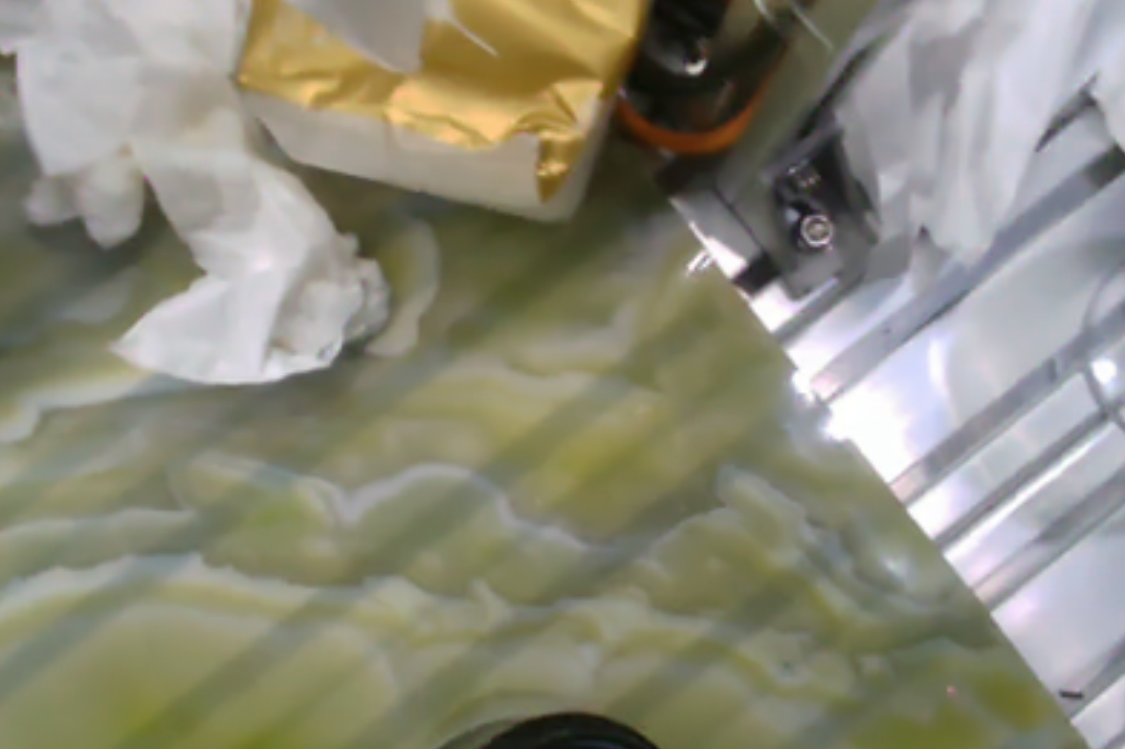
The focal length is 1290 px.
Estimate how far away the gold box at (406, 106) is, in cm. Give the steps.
Physical span ~ 9.8 cm
Opposite edges: (253, 106), (612, 106)
Span in pixels = 612 - 253 = 359 px
Distance from the camera = focal length * physical span / span in pixels = 1290 * 9.8 / 359 = 35.2 cm
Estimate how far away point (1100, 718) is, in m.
0.388
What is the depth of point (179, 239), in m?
0.378
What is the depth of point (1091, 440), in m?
0.394
